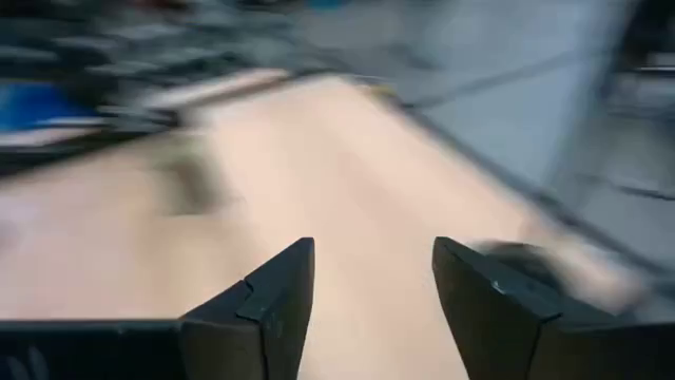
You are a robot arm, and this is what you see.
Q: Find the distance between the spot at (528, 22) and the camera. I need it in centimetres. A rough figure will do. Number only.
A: 297
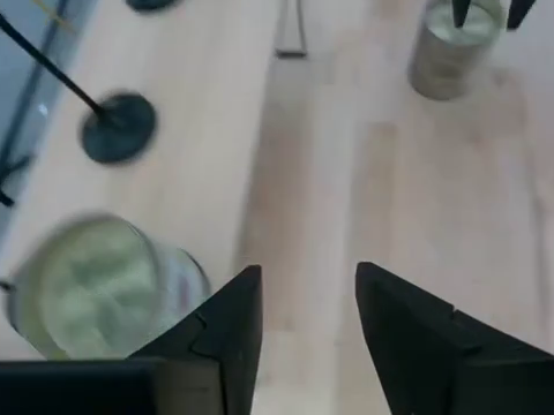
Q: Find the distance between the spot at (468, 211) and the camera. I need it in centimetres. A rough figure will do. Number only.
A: 40
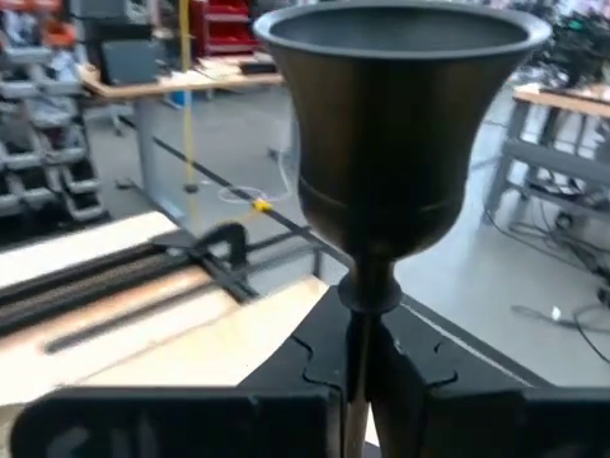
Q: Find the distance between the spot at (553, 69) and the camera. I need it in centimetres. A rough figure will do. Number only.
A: 243
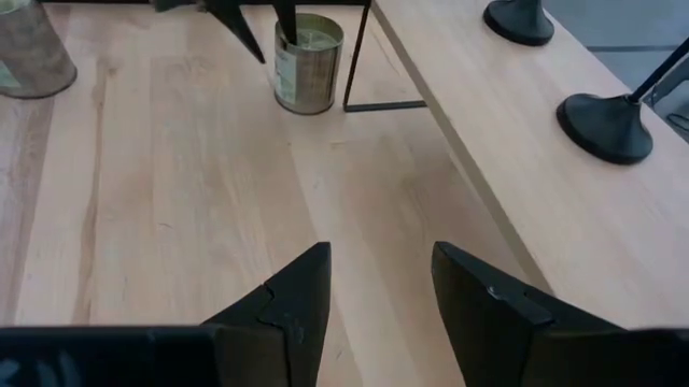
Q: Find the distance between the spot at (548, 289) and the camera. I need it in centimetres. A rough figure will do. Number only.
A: 18
